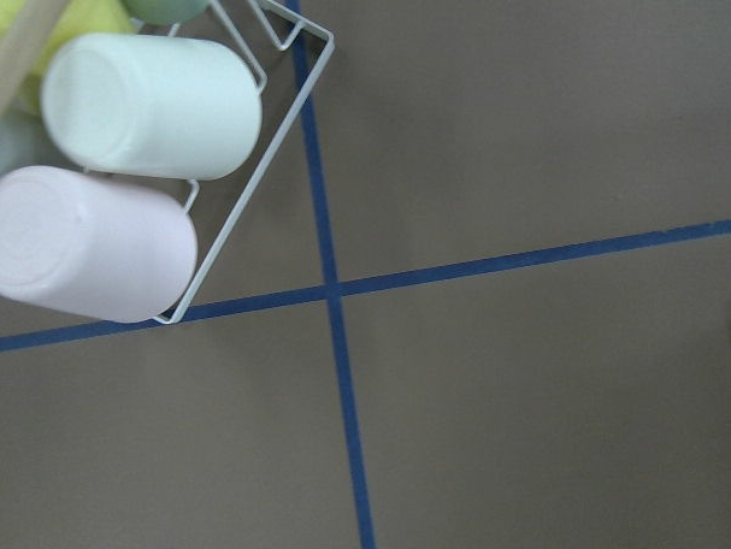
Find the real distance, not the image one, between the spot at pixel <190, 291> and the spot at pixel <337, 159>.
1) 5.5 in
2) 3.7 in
1) 5.5 in
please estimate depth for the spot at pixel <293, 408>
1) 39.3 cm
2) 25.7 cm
1) 39.3 cm
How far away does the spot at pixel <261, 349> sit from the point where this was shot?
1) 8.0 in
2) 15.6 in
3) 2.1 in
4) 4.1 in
2) 15.6 in
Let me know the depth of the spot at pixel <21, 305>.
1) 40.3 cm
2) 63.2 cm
1) 40.3 cm
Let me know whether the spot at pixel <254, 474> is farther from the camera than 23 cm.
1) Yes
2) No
1) Yes
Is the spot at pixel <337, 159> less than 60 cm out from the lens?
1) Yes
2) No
1) Yes
